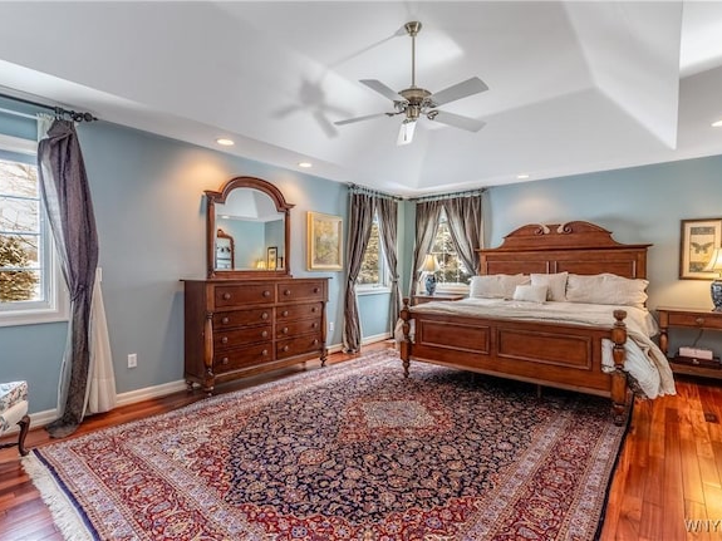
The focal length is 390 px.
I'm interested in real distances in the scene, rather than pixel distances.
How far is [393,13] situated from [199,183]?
236 cm

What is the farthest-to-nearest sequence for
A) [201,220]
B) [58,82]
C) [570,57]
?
[201,220]
[570,57]
[58,82]

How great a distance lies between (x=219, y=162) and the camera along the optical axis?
3996 millimetres

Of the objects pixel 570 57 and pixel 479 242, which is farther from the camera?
pixel 479 242

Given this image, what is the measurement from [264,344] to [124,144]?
7.23ft

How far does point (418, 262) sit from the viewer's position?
6.36 metres

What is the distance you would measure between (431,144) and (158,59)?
11.0 ft

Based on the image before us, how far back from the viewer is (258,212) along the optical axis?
14.3ft

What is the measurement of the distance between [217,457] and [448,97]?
2.81 meters

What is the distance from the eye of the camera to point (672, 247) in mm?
4443

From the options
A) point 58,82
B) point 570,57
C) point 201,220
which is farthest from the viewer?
point 201,220

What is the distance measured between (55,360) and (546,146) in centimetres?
516

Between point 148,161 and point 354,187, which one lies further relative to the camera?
point 354,187

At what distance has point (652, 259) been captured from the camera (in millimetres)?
4567

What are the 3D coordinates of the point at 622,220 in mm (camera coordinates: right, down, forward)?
(3180, -612, 4745)

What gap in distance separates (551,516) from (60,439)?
3080 mm

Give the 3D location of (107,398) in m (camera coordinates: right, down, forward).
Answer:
(-2.06, 1.04, 3.12)

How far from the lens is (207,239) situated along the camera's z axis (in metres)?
3.92

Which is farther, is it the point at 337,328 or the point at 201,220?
the point at 337,328

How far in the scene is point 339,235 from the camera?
5.42m

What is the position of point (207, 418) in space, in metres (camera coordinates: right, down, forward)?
(-1.19, 1.15, 3.00)

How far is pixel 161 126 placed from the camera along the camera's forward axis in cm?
328

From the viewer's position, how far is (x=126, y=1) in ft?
7.47
